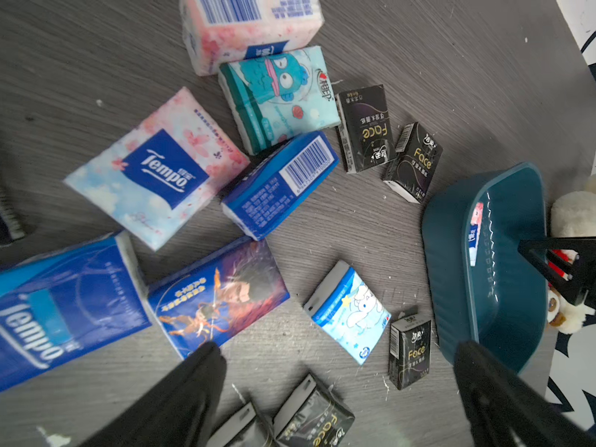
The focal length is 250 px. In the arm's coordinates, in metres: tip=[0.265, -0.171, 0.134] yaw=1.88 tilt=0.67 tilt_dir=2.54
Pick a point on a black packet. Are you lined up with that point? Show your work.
Black packet: pixel (314, 419)
Spot straight below the gripper: (263, 284)
Gap right in the image ≈ 0.042 m
Gap up in the image ≈ -0.121 m
Image right, in the arm's axes = (cos(yaw), sin(yaw)) = (cos(1.88), sin(1.88)) = (-0.304, 0.953)
Image up, in the arm's axes = (-sin(yaw), cos(yaw)) = (-0.953, -0.304)
Move = gap right × image right + gap up × image up = 0.042 × (-0.304, 0.953) + (-0.121) × (-0.953, -0.304) = (0.103, 0.077) m
New position = tip + move = (0.265, -0.171) + (0.103, 0.077) = (0.368, -0.094) m
Distance to move = √(0.103² + 0.077²) = 0.129 m
Lined up (within 0.02 m)? 0.129 ≥ 0.02, so no
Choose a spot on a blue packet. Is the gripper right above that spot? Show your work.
Blue packet: pixel (272, 191)
Spot straight below the gripper: (263, 284)
Gap right in the image ≈ 0.000 m
Gap up in the image ≈ 0.060 m
Image right, in the arm's axes = (cos(yaw), sin(yaw)) = (cos(1.88), sin(1.88)) = (-0.304, 0.953)
Image up, in the arm's axes = (-sin(yaw), cos(yaw)) = (-0.953, -0.304)
Move = gap right × image right + gap up × image up = 0.000 × (-0.304, 0.953) + 0.060 × (-0.953, -0.304) = (-0.057, -0.018) m
New position = tip + move = (0.265, -0.171) + (-0.057, -0.018) = (0.208, -0.189) m
Distance to move = √((-0.057)² + (-0.018)²) = 0.060 m
Lined up (within 0.02 m)? 0.060 ≥ 0.02, so no
